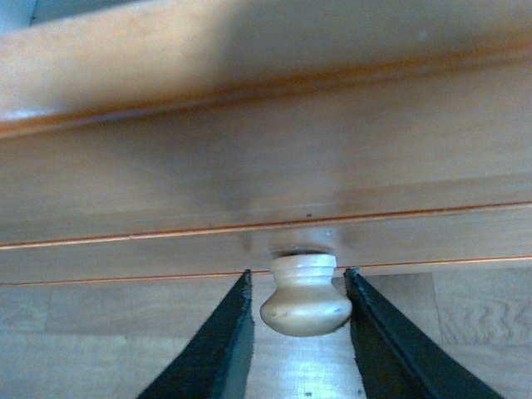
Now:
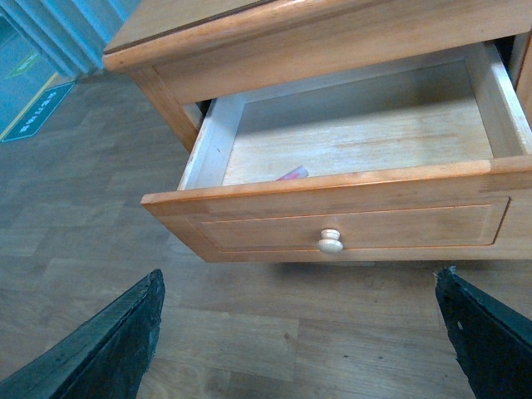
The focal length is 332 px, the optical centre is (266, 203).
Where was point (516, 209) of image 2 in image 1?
out of view
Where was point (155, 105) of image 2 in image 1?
out of view
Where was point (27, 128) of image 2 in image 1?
out of view
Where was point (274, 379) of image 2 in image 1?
out of view
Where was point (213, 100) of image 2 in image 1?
out of view
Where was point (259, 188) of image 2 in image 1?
out of view
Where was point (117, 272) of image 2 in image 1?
out of view
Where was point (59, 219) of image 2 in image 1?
out of view
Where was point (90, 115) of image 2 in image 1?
out of view
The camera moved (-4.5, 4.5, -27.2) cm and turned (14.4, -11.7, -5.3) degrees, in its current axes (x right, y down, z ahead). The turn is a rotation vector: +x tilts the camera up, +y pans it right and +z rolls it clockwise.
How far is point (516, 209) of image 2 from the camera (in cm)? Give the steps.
In image 1: out of view, so can't triangulate
Estimated depth ≈ 25.8 cm
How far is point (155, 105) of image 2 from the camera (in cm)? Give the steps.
In image 1: out of view, so can't triangulate
Estimated depth ≈ 42.7 cm
